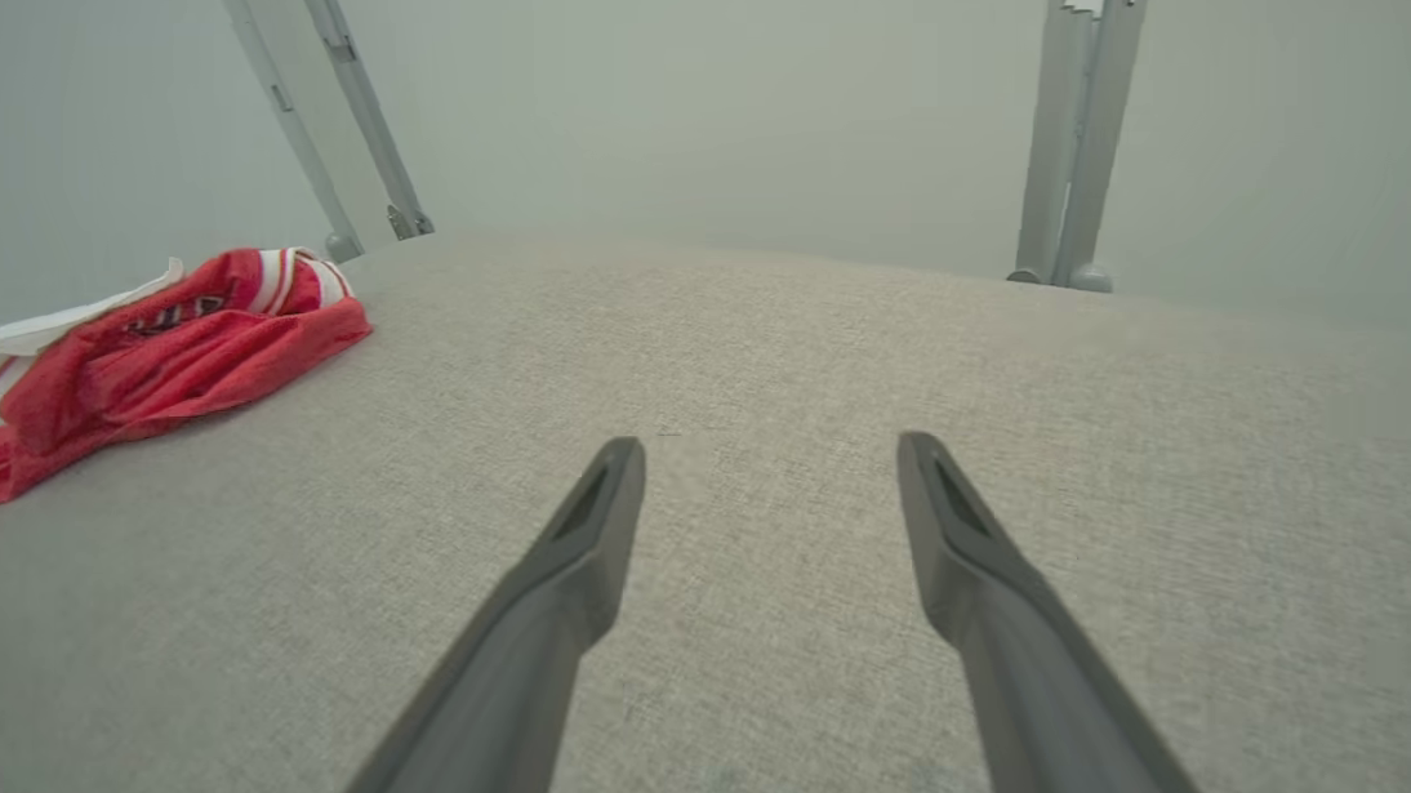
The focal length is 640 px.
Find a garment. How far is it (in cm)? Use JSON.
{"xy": [205, 344], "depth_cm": 33.7}
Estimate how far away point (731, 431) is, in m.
0.263
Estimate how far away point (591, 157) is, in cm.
82.9
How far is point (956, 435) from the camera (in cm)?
24.6
